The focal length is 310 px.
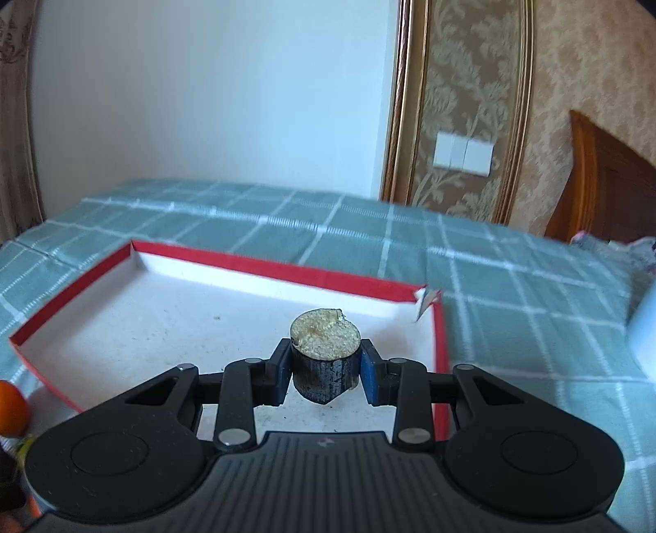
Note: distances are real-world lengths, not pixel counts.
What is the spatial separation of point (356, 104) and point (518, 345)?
0.708 meters

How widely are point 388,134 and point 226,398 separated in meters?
0.729

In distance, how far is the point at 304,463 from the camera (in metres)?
0.049

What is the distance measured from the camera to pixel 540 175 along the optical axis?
0.781 meters

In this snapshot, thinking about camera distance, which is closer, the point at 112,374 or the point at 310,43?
the point at 112,374

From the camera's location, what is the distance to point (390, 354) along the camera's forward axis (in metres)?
0.227

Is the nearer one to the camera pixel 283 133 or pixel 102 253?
pixel 102 253

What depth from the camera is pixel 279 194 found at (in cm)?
54.8

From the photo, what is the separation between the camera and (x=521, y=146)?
0.688 meters

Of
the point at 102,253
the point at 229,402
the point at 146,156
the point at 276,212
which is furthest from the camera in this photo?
the point at 146,156

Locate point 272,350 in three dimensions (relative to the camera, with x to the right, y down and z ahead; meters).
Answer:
(-0.040, 0.058, 0.224)

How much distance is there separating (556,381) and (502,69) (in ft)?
2.588

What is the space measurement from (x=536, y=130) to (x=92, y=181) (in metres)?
1.440

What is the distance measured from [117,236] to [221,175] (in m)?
0.486

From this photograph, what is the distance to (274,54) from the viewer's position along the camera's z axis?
0.642m

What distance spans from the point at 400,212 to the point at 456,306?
0.262 meters

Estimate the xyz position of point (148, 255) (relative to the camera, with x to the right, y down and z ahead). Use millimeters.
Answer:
(-192, -20, 295)

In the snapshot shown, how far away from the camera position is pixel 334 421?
176mm

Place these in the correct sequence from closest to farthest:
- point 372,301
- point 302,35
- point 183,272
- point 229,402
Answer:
point 229,402 < point 372,301 < point 183,272 < point 302,35

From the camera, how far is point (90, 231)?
15.14 inches

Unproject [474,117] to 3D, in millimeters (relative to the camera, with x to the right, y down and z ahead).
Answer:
(388, -404, 655)

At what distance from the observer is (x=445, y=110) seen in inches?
25.49

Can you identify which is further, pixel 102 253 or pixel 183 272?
pixel 102 253
